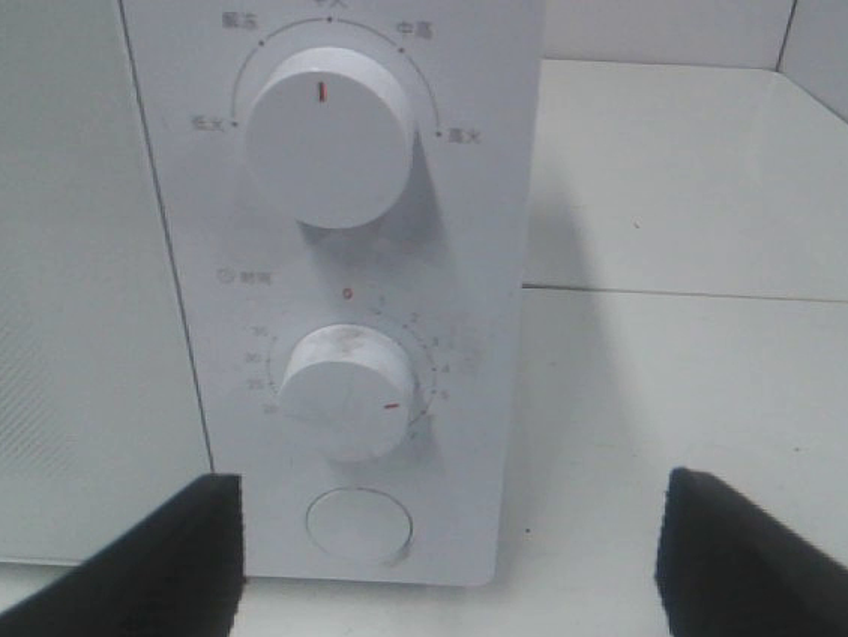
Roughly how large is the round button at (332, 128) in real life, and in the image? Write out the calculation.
True size: about 4.0 cm
Edges: (306, 223), (355, 51)
Size in the image = sqrt((355 - 306)^2 + (223 - 51)^2) = 179 px
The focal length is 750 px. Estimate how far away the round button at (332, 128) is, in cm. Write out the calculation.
Depth = focal length * true size / size in the image = 750 * 4.0 / 179 = 16.8 cm
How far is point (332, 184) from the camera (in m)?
0.169
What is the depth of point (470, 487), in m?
0.242
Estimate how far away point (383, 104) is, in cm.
16.0
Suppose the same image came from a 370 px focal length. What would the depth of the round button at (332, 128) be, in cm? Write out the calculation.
Depth = focal length * true size / size in the image = 370 * 4.0 / 179 = 8.3 cm
